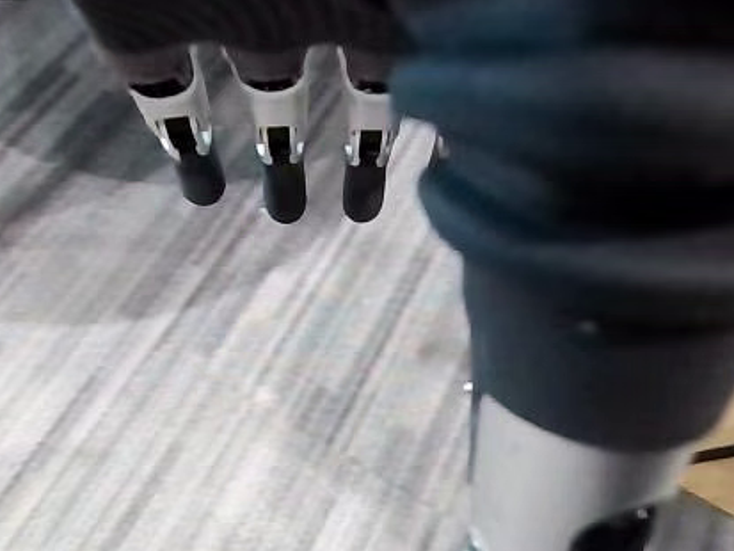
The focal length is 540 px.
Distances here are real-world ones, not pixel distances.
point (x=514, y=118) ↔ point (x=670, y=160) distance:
15 mm
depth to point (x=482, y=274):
69 mm
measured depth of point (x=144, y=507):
526 mm
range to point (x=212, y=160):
166 mm
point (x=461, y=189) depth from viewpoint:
68 mm
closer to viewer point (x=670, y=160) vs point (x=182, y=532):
point (x=670, y=160)
